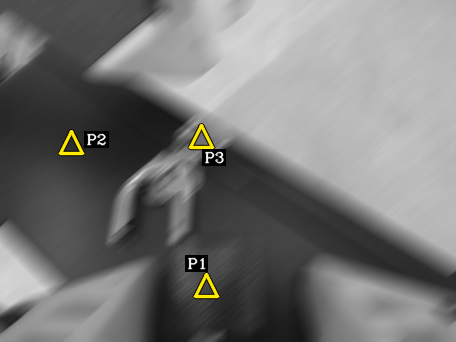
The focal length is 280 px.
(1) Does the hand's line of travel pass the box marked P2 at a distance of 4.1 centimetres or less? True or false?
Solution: false
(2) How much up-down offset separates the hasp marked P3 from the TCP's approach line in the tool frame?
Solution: up: 3.4 centimetres
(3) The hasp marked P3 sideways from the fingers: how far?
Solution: left: 1.1 centimetres
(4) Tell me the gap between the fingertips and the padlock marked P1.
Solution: about 1.3 centimetres
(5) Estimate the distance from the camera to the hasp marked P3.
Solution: about 11.8 centimetres
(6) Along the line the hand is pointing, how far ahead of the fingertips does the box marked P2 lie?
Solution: about 5.0 centimetres
